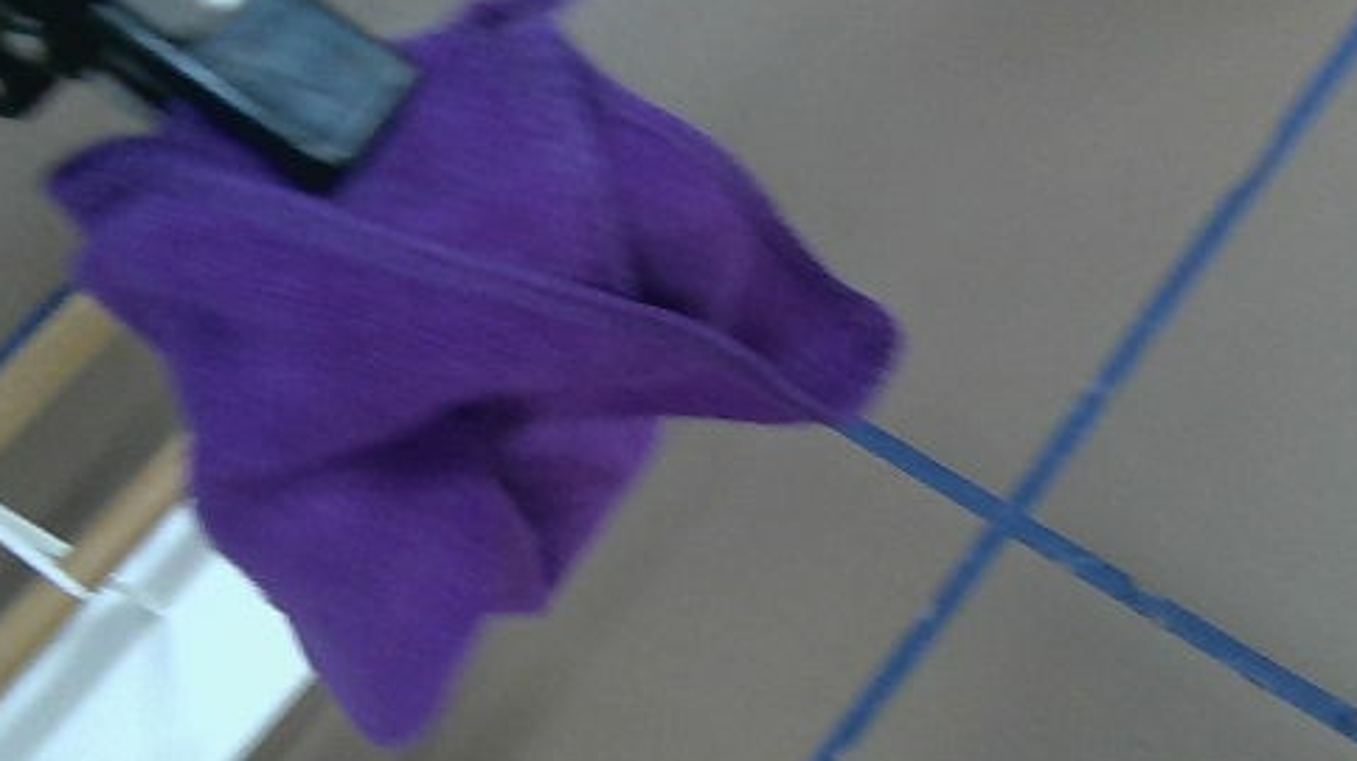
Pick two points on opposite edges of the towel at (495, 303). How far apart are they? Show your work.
Actual span ~ 11.3 cm
Opposite edges: (192, 474), (740, 166)
Span in pixels = sqrt((740 - 192)**2 + (474 - 166)**2) = 629 px
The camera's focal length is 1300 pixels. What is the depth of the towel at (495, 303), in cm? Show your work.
Depth = focal length * actual span / span in pixels = 1300 * 11.3 / 629 = 23.4 cm
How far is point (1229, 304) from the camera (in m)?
0.480
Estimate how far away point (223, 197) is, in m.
0.212
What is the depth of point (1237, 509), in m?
0.449
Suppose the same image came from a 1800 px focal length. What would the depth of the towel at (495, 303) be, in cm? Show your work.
Depth = focal length * actual span / span in pixels = 1800 * 11.3 / 629 = 32.3 cm
